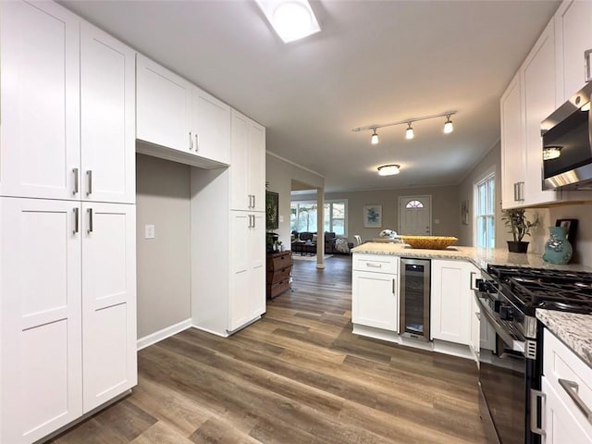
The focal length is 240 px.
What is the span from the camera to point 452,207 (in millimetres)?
7953

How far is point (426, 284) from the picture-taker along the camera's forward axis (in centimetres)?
233

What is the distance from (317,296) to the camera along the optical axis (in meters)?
4.02

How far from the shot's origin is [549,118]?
131 cm

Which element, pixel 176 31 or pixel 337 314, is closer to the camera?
pixel 176 31

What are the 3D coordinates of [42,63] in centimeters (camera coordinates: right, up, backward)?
(-135, 84, -128)

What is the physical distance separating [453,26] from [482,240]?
4.67m

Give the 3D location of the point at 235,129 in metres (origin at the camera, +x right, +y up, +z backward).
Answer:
(-0.66, 1.01, -2.61)

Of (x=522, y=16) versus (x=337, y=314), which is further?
(x=337, y=314)

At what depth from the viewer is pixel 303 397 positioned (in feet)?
5.61

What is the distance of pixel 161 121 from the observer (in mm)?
1880

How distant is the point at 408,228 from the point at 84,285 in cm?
901

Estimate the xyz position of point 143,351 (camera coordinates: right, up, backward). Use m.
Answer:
(-1.45, -1.23, -2.30)

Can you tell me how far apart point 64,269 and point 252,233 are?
5.59 feet

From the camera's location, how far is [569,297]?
98 cm

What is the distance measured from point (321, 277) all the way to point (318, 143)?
2938mm

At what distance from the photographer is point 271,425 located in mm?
1473

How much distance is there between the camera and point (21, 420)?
3.99 ft

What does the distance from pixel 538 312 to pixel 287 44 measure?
6.45 feet

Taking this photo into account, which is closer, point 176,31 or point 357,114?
point 176,31

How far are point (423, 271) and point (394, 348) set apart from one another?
2.68 ft

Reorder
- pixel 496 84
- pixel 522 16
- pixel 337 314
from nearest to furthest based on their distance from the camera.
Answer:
pixel 522 16 → pixel 496 84 → pixel 337 314

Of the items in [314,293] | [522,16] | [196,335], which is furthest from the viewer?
[314,293]
